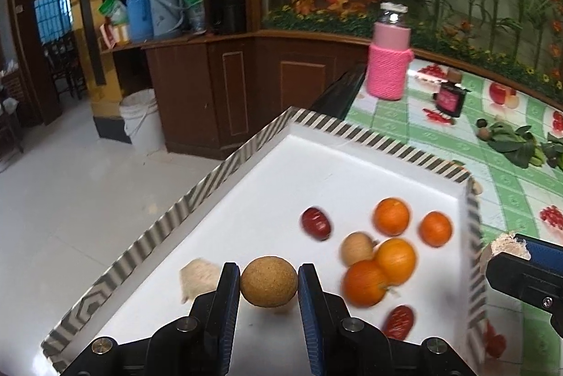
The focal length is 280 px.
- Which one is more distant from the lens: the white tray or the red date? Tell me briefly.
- the white tray
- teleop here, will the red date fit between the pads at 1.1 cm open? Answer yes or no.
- No
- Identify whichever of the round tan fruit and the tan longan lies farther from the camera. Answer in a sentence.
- The tan longan lies farther out.
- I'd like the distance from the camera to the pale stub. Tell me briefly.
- About 16.7 cm.
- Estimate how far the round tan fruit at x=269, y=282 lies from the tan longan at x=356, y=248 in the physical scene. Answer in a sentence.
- They're about 9.4 cm apart.
